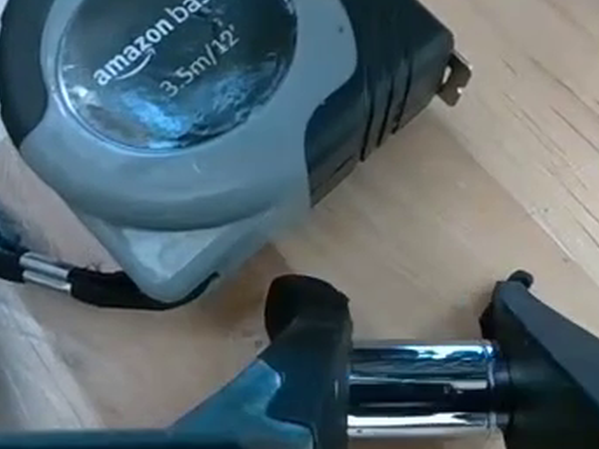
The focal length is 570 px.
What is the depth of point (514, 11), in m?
0.111
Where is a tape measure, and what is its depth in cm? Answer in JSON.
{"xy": [217, 63], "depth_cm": 7.2}
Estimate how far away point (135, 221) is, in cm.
7.5
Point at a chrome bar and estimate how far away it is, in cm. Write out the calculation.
Position in the image: (423, 386)
Endpoints: (426, 345), (426, 435)
Size in pixels = 435 - 345 = 90 px
True size ≈ 1.3 cm
Depth = focal length * true size / size in pixels = 570 * 1.3 / 90 = 8.2 cm
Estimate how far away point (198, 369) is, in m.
0.088
